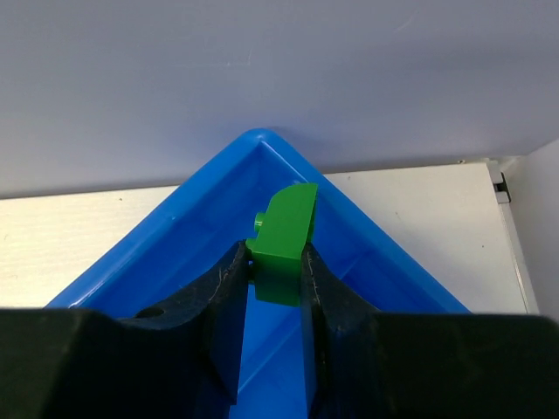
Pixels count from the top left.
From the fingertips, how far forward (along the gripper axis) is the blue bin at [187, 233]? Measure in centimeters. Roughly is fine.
Close to 3 centimeters.
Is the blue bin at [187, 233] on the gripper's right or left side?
That's left.
